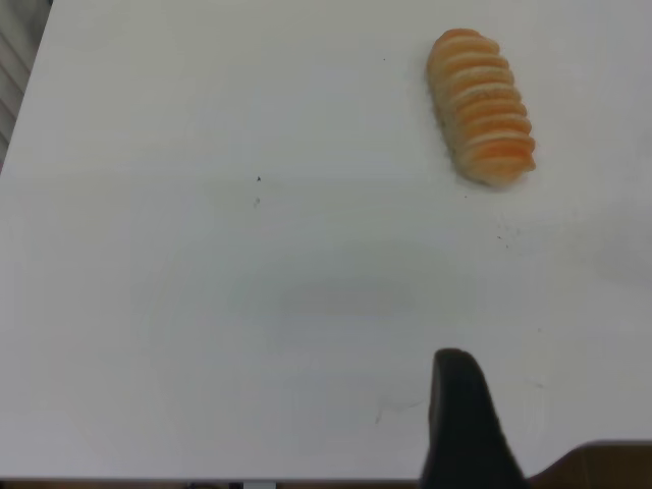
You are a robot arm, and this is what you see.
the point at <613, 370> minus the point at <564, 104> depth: -112 mm
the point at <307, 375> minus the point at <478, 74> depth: -62 mm
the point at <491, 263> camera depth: 449 mm
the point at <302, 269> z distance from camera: 449 mm
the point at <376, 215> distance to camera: 470 mm
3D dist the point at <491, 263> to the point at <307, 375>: 155 mm
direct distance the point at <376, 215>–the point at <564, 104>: 192 mm
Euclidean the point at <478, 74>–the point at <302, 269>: 198 mm
